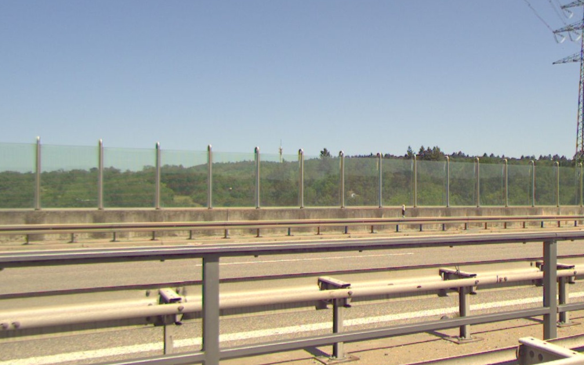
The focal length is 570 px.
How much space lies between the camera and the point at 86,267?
41.1 ft

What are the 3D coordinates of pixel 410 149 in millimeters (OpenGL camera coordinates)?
(5882, 1568, -27851)

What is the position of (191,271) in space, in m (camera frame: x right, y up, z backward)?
(-1.91, -1.67, -11.58)

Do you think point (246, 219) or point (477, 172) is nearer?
point (246, 219)

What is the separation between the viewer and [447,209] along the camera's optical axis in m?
28.3

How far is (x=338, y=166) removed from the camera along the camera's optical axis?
2622 cm

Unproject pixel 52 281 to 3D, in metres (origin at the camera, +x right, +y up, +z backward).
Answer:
(-4.05, -1.64, -10.63)

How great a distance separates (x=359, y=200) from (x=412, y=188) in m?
3.04

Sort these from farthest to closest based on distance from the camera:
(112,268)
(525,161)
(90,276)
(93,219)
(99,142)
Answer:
(525,161)
(99,142)
(93,219)
(112,268)
(90,276)

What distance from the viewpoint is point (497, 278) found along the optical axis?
578 cm

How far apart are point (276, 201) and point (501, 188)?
13.0 metres

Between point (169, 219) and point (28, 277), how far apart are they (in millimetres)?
11045

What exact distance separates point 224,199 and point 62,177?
231 inches

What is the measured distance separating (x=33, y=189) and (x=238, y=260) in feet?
37.9

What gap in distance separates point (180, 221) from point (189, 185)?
1.92 meters

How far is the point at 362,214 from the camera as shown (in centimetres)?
2523

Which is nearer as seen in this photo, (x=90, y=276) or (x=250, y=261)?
(x=90, y=276)

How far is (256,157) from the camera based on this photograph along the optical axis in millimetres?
24800

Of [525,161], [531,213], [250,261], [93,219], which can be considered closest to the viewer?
[250,261]

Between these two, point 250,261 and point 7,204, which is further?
point 7,204

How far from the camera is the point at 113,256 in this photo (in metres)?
14.8

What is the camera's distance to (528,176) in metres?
30.7

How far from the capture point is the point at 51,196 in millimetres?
22051
